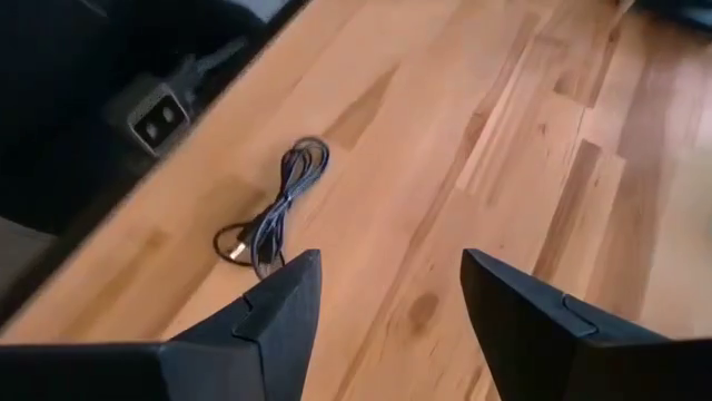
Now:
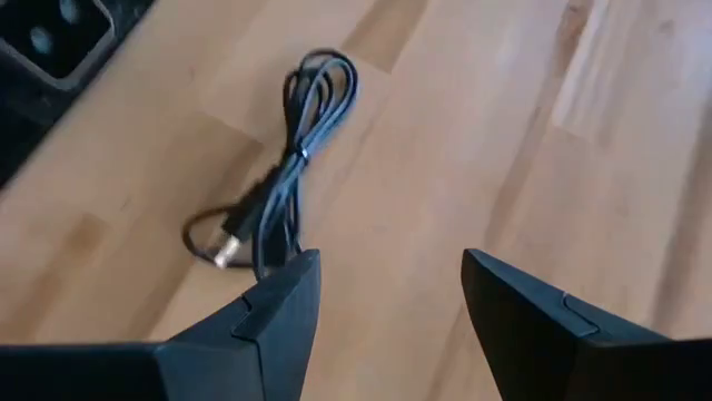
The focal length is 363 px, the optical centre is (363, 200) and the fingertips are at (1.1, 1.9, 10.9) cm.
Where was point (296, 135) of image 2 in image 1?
[285, 187]
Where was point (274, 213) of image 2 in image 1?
[266, 230]
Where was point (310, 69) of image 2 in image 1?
[299, 148]
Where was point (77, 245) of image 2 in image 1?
[150, 246]
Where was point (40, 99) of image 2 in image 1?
[142, 162]
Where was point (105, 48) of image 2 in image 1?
[181, 132]
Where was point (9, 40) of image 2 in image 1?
[135, 129]
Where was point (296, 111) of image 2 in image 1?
[286, 173]
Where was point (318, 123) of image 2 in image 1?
[300, 180]
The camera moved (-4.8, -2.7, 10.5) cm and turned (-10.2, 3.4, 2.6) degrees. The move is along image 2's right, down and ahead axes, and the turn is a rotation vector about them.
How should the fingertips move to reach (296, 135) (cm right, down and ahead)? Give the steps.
Match in image 1: (285, 187)
Lens distortion: small
With the camera's turn undone = (285, 187) rotated by (10.2, -3.4, -2.6) degrees = (258, 125)
Disparity in x = 258 − 296 = -38 px
Pixels from centre = 258 − 363 = -105 px
Depth = (focal length × move right − pixels from centre × move ahead) / disparity = (363 × (-4.8) − (-105) × 10.5) / (-38) = (-1742.4 − (-1102.5)) / (-38) = -639.9 / (-38) = 16.8 cm
Right of the camera = (x − centre x) × depth / focal length = (296 − 363) × 16.8 / 363 = -3.1 cm
Down from the camera = (y − centre y) × depth / focal length = (135 − 200) × 16.8 / 363 = -3.0 cm
From the fingertips = (right, down, depth) − fingertips = (-3.1, -3.0, 16.8) − (1.1, 1.9, 10.9) = (-4.2, -4.9, 5.9) cm
Between the fingers? no
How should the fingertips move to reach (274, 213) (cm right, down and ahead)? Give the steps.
Match in image 1: (266, 230)
Lens distortion: small
With the camera's turn undone = (266, 230) rotated by (10.2, -3.4, -2.6) degrees = (242, 170)
Disparity in y = 170 − 213 = -43 px
Pixels from centre = 170 − 200 = -30 px
Depth = (focal length × move down − pixels from centre × move ahead) / disparity = (363 × (-2.7) − (-30) × 10.5) / (-43) = (-980.1 − (-315)) / (-43) = -665.1 / (-43) = 15.5 cm
Right of the camera = (x − centre x) × depth / focal length = (274 − 363) × 15.5 / 363 = -3.8 cm
Down from the camera = (y − centre y) × depth / focal length = (213 − 200) × 15.5 / 363 = 0.6 cm
From the fingertips = (right, down, depth) − fingertips = (-3.8, 0.6, 15.5) − (1.1, 1.9, 10.9) = (-4.9, -1.3, 4.6) cm
Between the fingers? no
